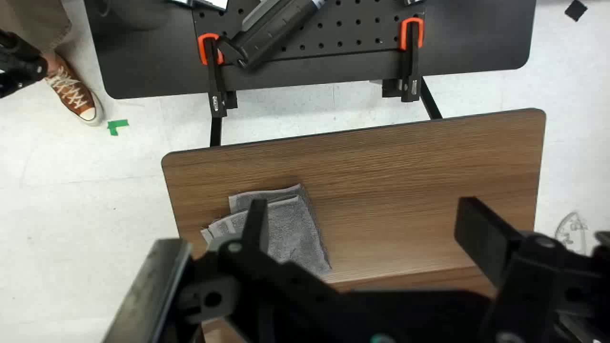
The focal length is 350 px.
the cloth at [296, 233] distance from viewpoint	568 millimetres
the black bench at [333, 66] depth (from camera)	521 millimetres
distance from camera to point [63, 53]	1171 millimetres
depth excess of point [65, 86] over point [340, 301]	1067 millimetres
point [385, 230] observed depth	610 millimetres
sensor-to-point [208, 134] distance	1283 millimetres
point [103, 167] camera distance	1315 millimetres
